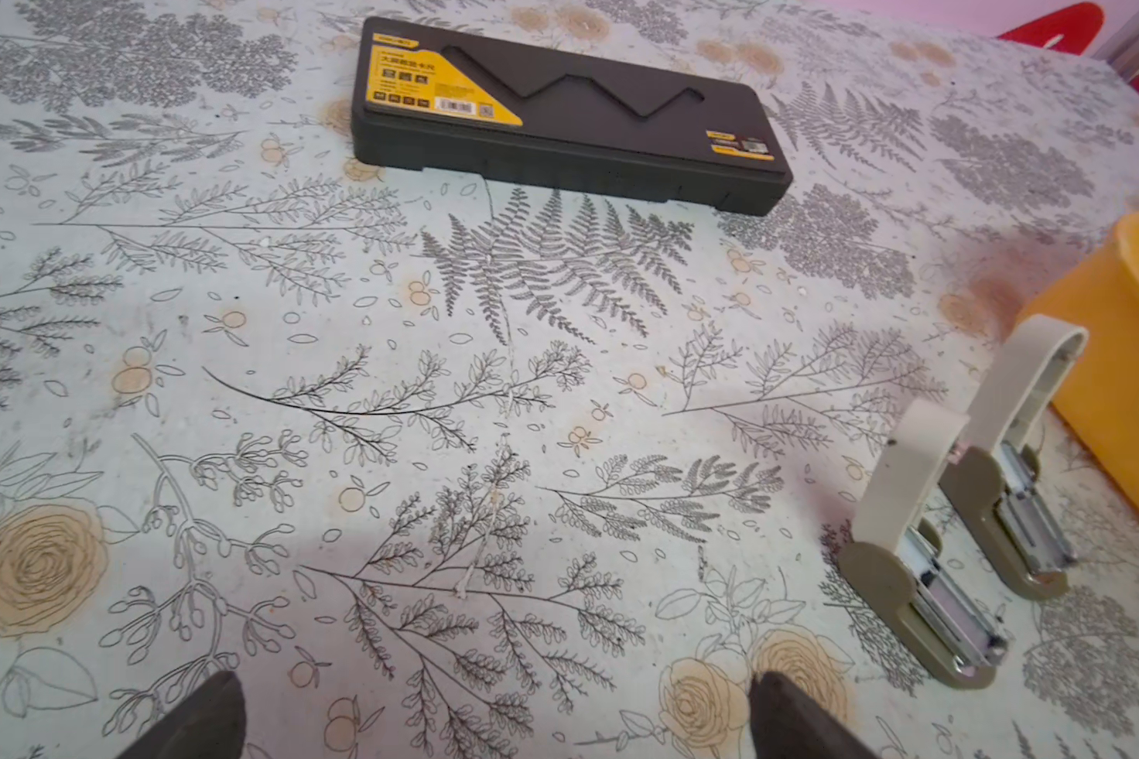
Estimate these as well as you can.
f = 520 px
Question: Estimate the physical length of the black case seen at <643, 133> from the picture. Answer in mm.
Answer: 244

Question: How far back from the lens is the black case seen at <643, 133>? Answer in mm.
Answer: 292

Question: What's the range from the camera to the stapler seen at <891, 568>? Answer in mm.
Answer: 197

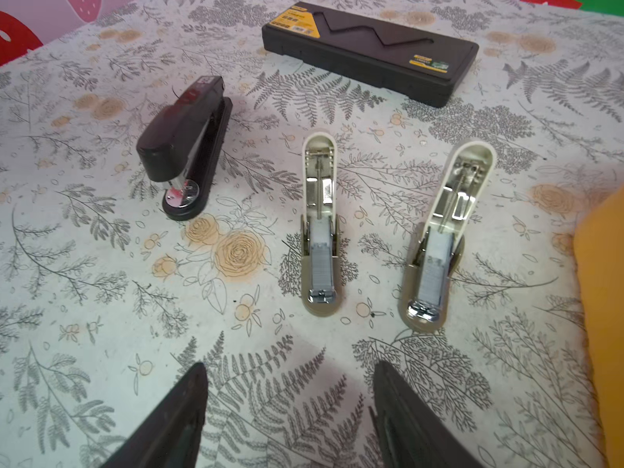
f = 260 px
Question: Estimate the physical length of the stapler seen at <179, 143> from the picture. Answer in mm.
Answer: 122

Question: How far back from the lens is the stapler seen at <179, 143>? Answer in mm.
Answer: 195

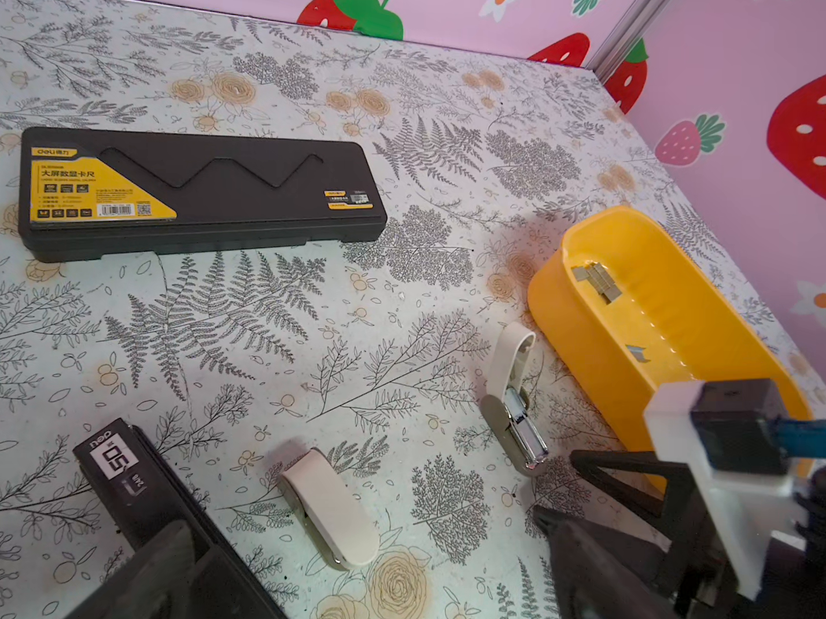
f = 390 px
Question: How far back from the lens is the yellow plastic tray seen at <670, 314>? Answer in mm.
Answer: 396

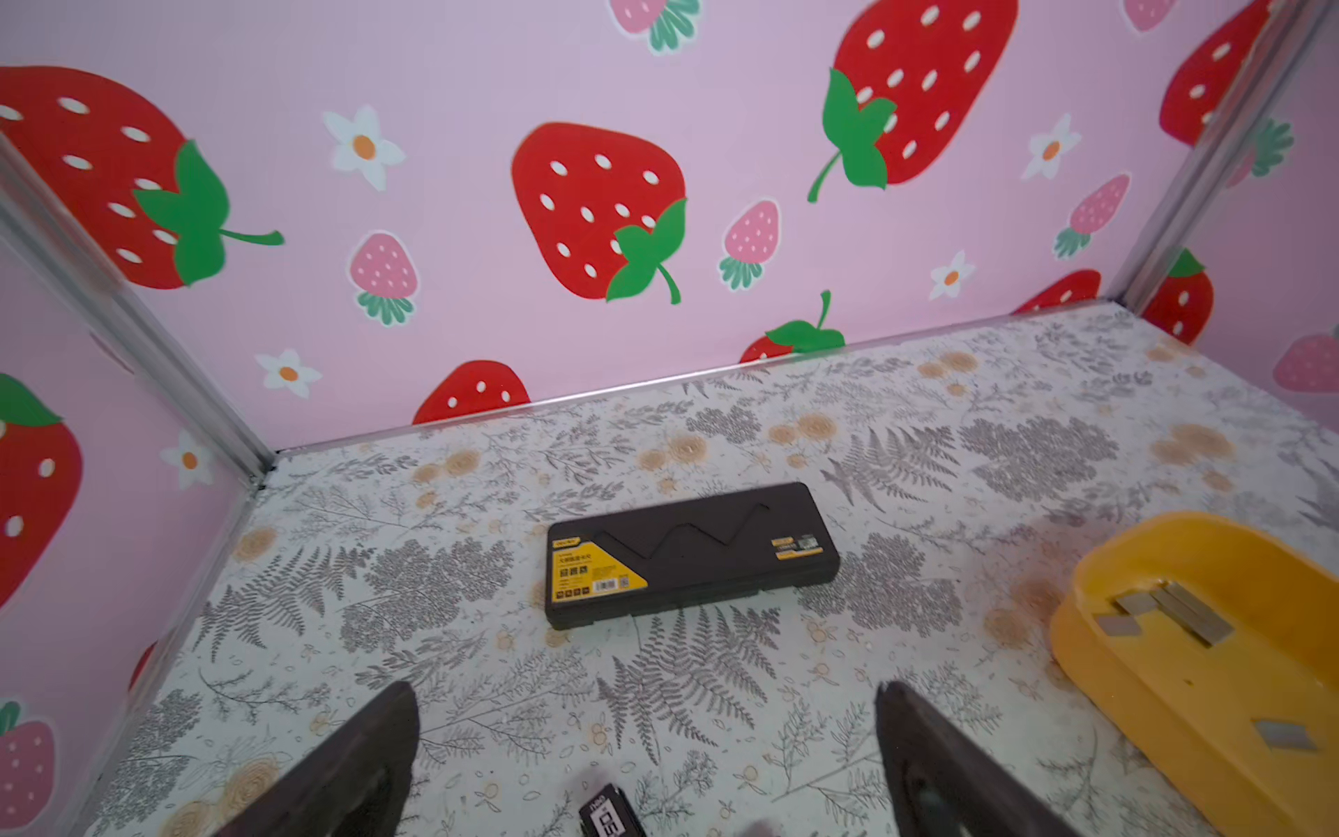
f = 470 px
Question: How far back from the lens is the black case seen at <736, 545>? Answer in mm.
Answer: 406

